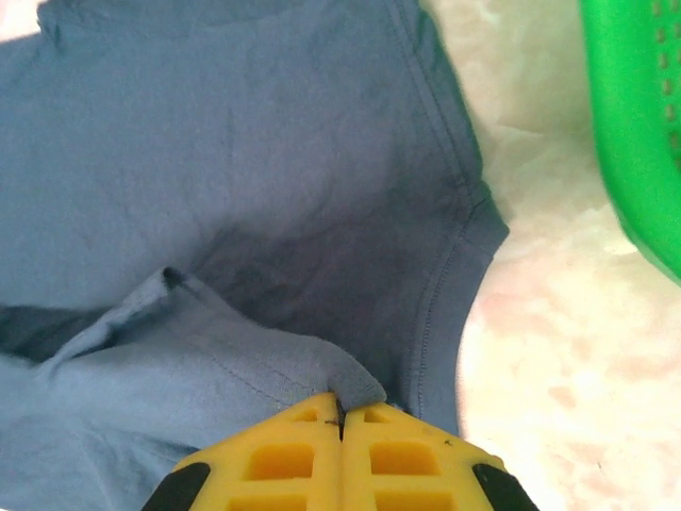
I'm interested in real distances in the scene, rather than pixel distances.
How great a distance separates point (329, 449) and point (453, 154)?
175 mm

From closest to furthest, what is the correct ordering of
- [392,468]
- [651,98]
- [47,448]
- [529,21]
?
[392,468]
[651,98]
[529,21]
[47,448]

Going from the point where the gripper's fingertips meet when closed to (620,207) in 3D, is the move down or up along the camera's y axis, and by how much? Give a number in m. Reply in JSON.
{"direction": "up", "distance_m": 0.049}

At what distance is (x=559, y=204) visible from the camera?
0.649 feet

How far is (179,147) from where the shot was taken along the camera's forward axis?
25.6 cm

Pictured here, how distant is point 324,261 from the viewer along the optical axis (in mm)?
230

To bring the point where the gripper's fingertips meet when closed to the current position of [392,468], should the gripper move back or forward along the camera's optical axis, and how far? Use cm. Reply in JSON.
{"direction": "back", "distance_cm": 2.0}

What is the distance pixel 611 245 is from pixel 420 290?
0.09 metres

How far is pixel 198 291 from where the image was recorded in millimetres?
236

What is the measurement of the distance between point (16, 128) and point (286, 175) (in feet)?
0.70

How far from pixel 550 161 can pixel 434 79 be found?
0.233 feet

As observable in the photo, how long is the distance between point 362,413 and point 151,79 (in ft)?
0.86

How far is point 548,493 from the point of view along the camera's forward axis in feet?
0.65

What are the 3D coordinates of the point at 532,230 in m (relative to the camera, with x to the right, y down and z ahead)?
(0.093, -0.014, 0.201)

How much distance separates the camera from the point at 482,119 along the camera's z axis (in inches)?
8.18

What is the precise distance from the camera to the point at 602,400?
0.19 metres

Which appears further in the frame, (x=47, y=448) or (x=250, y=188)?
(x=47, y=448)

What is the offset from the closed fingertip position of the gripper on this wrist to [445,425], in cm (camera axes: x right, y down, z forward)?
(5.2, 4.8, 11.7)

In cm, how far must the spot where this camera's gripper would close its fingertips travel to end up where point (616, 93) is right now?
10.7

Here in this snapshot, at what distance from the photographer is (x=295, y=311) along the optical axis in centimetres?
23.3

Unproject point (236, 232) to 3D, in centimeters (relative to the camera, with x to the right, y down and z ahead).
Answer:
(-6.1, -1.6, 24.5)

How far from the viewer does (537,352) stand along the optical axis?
200 millimetres

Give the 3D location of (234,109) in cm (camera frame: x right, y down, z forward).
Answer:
(-6.3, -8.9, 24.6)

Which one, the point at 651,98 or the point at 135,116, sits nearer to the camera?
the point at 651,98

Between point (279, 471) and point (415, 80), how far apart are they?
0.20 m

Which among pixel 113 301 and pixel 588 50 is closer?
pixel 588 50

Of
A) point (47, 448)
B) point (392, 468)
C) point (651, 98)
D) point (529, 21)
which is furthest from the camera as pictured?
point (47, 448)
